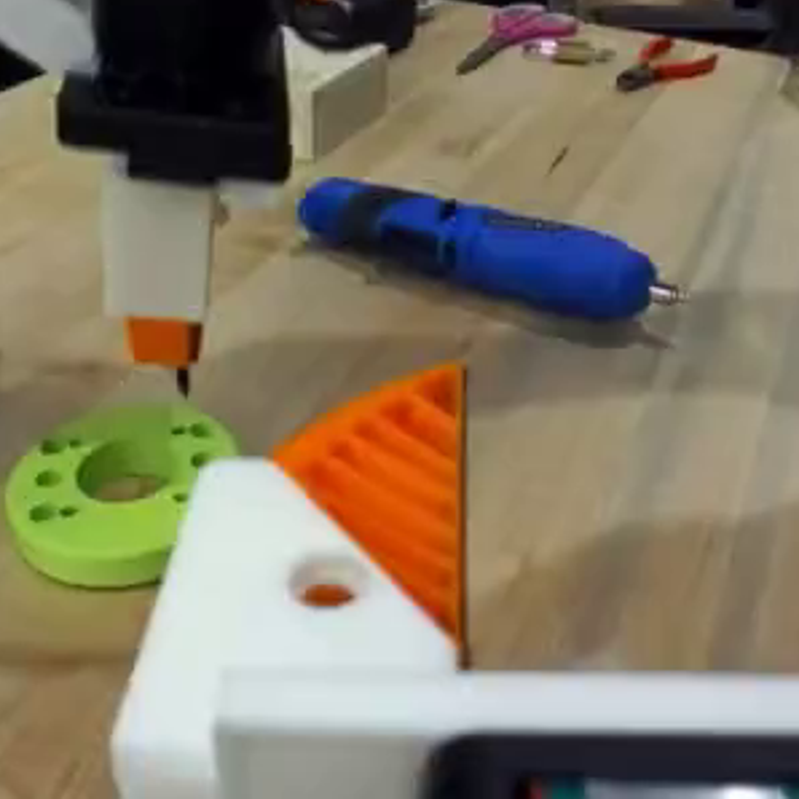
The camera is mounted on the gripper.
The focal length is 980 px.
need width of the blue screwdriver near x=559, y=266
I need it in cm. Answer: 4.1 cm
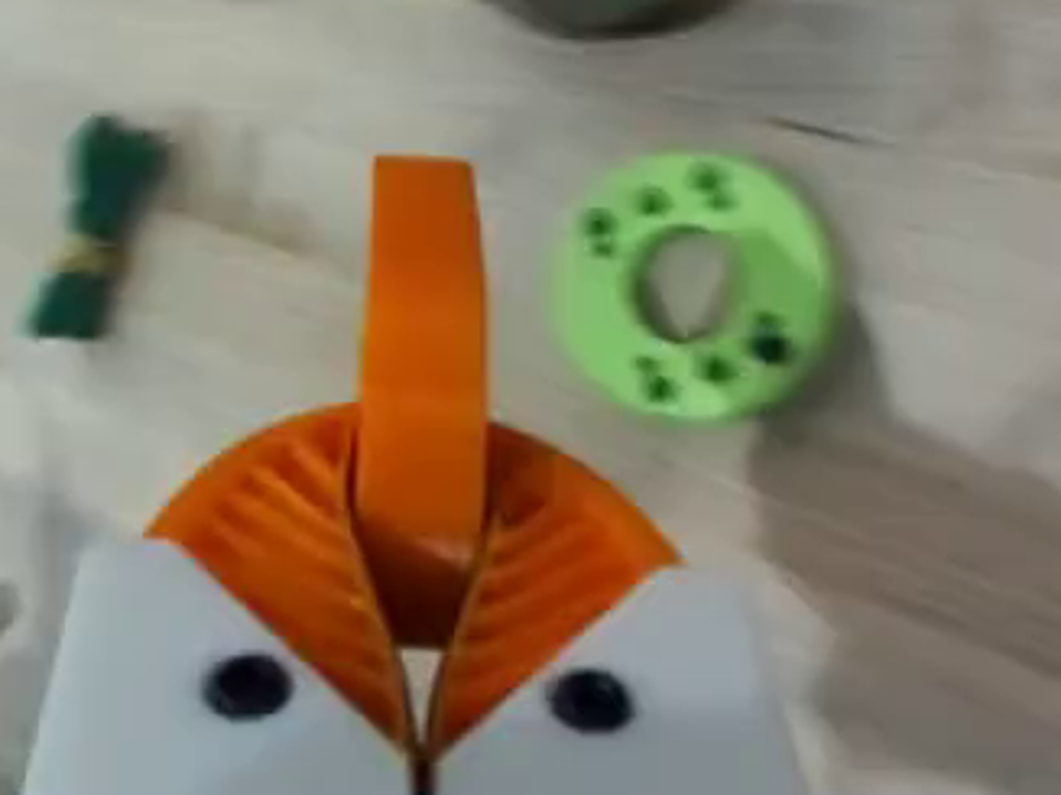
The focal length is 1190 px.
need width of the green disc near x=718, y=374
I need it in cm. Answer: 8.7 cm
